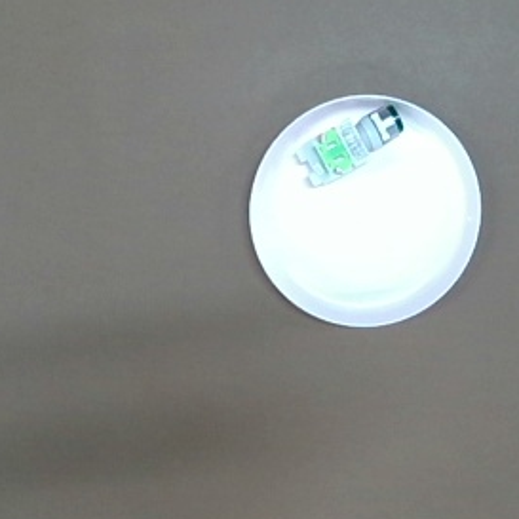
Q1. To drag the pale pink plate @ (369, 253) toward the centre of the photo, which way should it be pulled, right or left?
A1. Left.

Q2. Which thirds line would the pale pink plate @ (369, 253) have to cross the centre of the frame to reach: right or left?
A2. Left.

